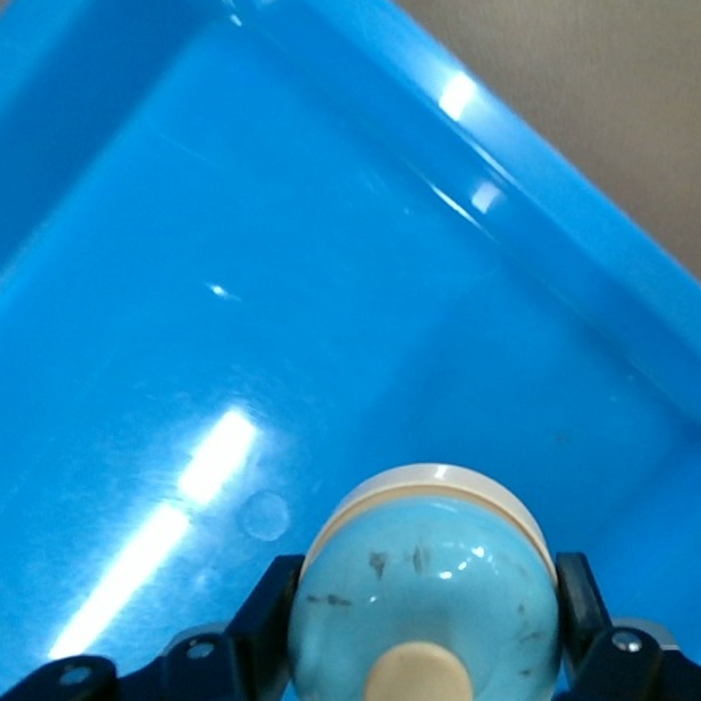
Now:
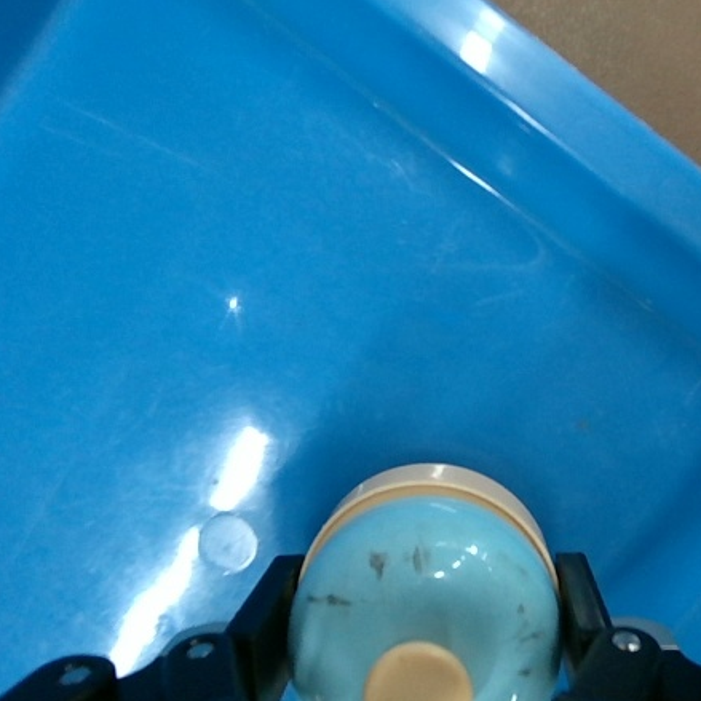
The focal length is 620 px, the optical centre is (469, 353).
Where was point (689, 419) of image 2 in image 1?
[645, 439]
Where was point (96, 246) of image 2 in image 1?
[173, 264]
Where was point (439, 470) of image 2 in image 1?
[442, 470]
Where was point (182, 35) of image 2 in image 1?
[260, 99]
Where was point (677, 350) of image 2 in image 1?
[641, 384]
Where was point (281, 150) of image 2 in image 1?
[333, 198]
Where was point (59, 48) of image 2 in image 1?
[158, 101]
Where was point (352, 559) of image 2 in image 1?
moved
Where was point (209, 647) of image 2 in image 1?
on the gripper
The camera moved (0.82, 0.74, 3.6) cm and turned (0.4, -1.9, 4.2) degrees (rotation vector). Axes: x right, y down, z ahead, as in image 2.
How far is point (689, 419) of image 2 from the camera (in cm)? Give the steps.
Match in image 1: (645, 439)
Lens distortion: small
With the camera's turn undone = (645, 439) rotated by (-0.4, 1.9, -4.2) degrees = (674, 430)
Parallax in x = 674 - 689 = -15 px
Pixels from centre = 674 - 469 = 205 px
Depth = (focal length * move right - pixels from centre * move ahead) / parallax = (620 * 0.82 - 205 * 3.6) / (-15) = (508.4 - 738) / (-15) = -229.6 / (-15) = 15.3 cm
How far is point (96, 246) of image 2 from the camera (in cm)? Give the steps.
Match in image 1: (173, 264)
Lens distortion: small
With the camera's turn undone = (173, 264) rotated by (-0.4, 1.9, -4.2) degrees = (193, 291)
Parallax in x = 193 - 96 = 97 px
Pixels from centre = 193 - 469 = -276 px
Depth = (focal length * move right - pixels from centre * move ahead) / parallax = (620 * 0.82 - (-276) * 3.6) / 97 = (508.4 - (-993.6)) / 97 = 1502 / 97 = 15.5 cm
